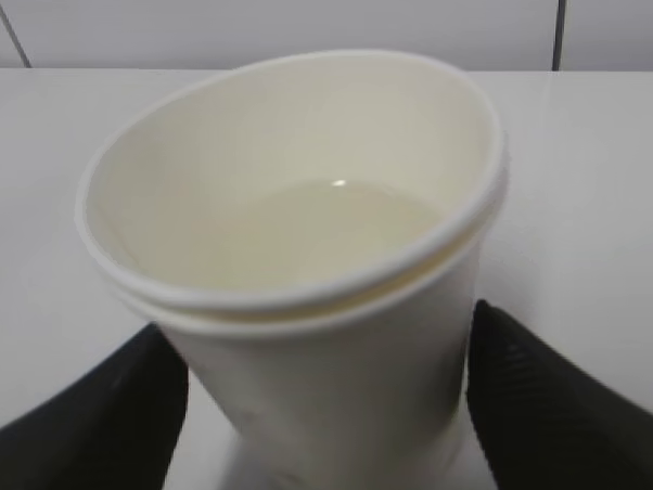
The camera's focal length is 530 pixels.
Query: The cup @ [309, 313]: more than 20 cm from the lens or not?
1: No 2: Yes
Result: 1
Query: What's the camera's distance to pixel [587, 128]?
1: 22.8 cm 2: 40.4 cm
Result: 1
Query: I want the depth gap: how far behind pixel [116, 197] is pixel [21, 283]?
1: 11.9 cm 2: 21.3 cm 3: 38.1 cm
Result: 1
Query: What's the depth of pixel [282, 179] in this frame?
1: 33.2 cm 2: 13.0 cm 3: 20.8 cm 4: 8.2 cm
Result: 2
